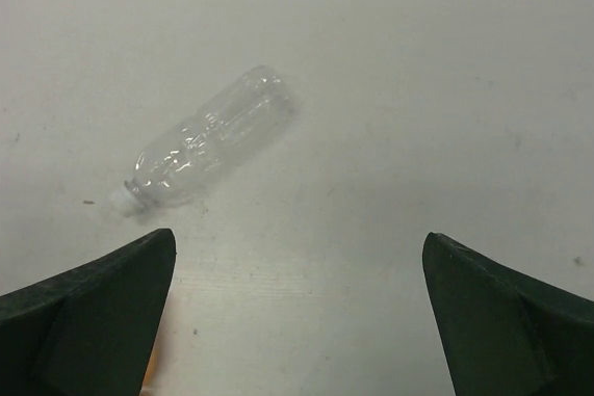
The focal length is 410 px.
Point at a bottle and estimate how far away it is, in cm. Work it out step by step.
Location: (182, 163)
Edge pixels: (118, 211), (286, 87)
Size in pixels = sqrt((286 - 118)^2 + (211 - 87)^2) = 209 px
Physical size: about 23.1 cm
Depth = focal length * physical size / size in pixels = 410 * 23.1 / 209 = 45.3 cm
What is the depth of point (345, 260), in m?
0.421
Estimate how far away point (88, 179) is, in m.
0.452
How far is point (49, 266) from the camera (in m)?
0.421
